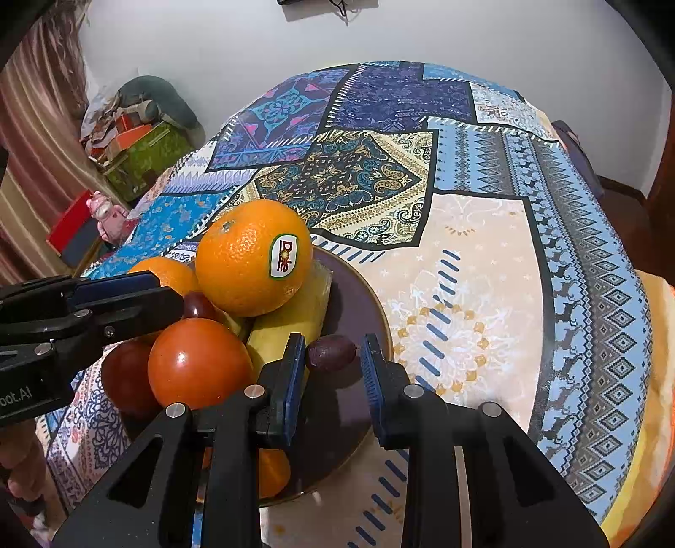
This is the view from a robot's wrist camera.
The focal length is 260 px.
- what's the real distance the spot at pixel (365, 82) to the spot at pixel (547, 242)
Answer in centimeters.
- The distance is about 38.8 cm.
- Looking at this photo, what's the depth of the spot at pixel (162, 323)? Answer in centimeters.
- Roughly 9.7 cm from the viewpoint.
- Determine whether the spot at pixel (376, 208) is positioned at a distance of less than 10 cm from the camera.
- No
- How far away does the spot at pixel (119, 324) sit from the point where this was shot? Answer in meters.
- Depth: 0.074 m.
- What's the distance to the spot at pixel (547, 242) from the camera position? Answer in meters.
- Maybe 0.138 m.
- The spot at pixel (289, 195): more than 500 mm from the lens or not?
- No
